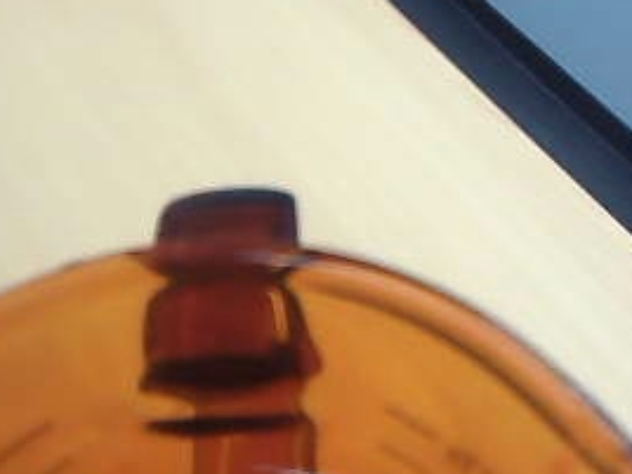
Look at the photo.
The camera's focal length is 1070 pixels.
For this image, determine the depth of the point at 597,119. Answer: 79.9 in
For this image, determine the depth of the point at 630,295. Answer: 23.1 in
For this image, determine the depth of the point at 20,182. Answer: 21.3 in
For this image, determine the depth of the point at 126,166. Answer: 22.3 in
